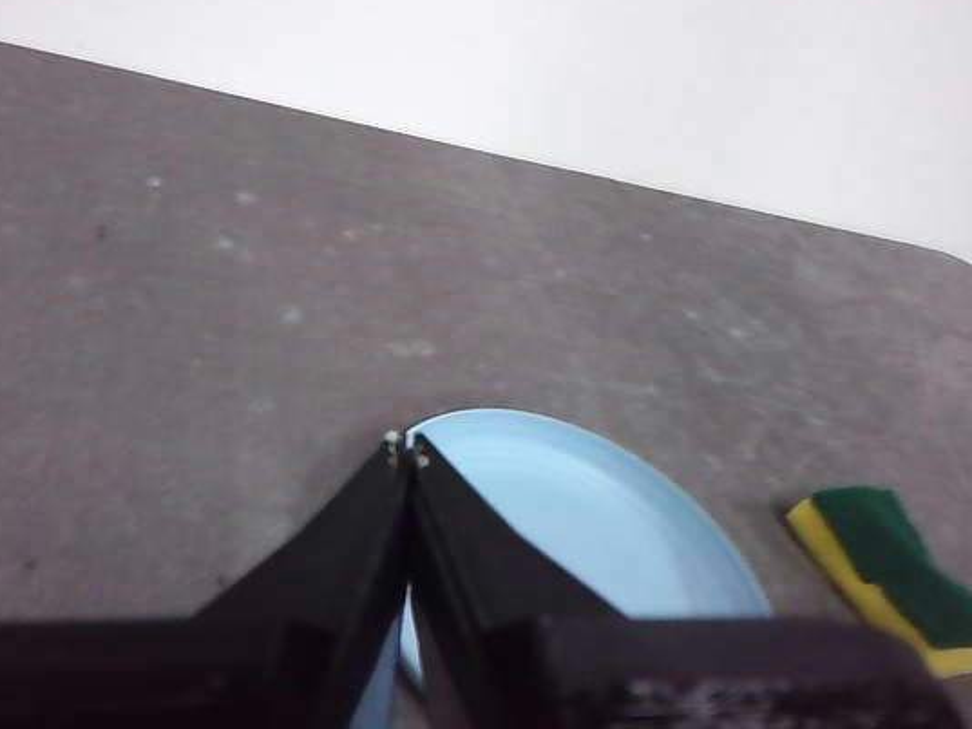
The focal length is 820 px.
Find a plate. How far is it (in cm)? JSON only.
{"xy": [592, 523], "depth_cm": 43.4}
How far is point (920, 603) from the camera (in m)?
0.428
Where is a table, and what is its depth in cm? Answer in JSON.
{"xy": [138, 277], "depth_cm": 48.5}
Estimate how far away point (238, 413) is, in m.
0.421
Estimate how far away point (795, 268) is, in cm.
86.2
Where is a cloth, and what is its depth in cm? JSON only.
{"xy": [886, 568], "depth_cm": 44.8}
